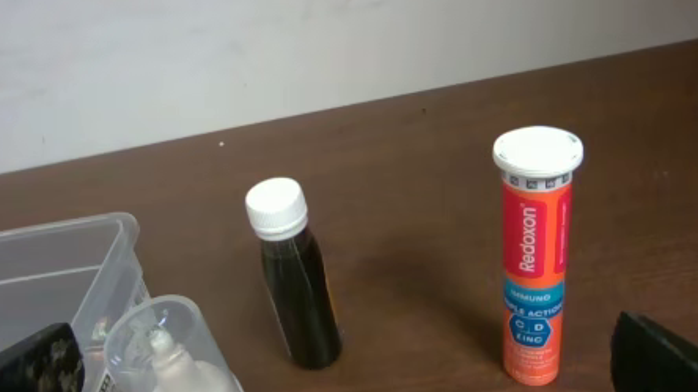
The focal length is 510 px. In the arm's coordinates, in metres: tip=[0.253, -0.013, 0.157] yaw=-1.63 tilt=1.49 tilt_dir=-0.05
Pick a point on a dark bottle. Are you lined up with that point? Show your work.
Dark bottle: pixel (275, 202)
Spot straight below the gripper: below the picture
Gap right in the picture ≈ -0.037 m
Gap up in the picture ≈ 0.147 m
Picture right, in the arm's axes = (cos(yaw), sin(yaw)) = (cos(-1.63), sin(-1.63)) = (-0.059, -0.998)
Picture up, in the arm's axes = (-sin(yaw), cos(yaw)) = (0.998, -0.059)
Move = gap right × picture right + gap up × picture up = -0.037 × (-0.059, -0.998) + 0.147 × (0.998, -0.059) = (0.149, 0.028) m
Target = tip + move = (0.253, -0.013) + (0.149, 0.028) = (0.402, 0.015) m
Length of the move = √(0.149² + 0.028²) = 0.152 m
Lined up (within 0.02 m)? 0.152 ≥ 0.02, so no
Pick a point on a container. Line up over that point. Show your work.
Container: pixel (538, 151)
Spot straight below the gripper: below the picture
Gap right in the picture ≈ 0.079 m
Gap up in the picture ≈ 0.114 m
Picture right, in the arm's axes = (cos(yaw), sin(yaw)) = (cos(-1.63), sin(-1.63)) = (-0.059, -0.998)
Picture up, in the arm's axes = (-sin(yaw), cos(yaw)) = (0.998, -0.059)
Move = gap right × picture right + gap up × picture up = 0.079 × (-0.059, -0.998) + 0.114 × (0.998, -0.059) = (0.109, -0.086) m
Target = tip + move = (0.253, -0.013) + (0.109, -0.086) = (0.362, -0.099) m
Length of the move = √(0.109² + (-0.086)²) = 0.139 m
Already lined up (within 0.02 m)? 0.139 ≥ 0.02, so no
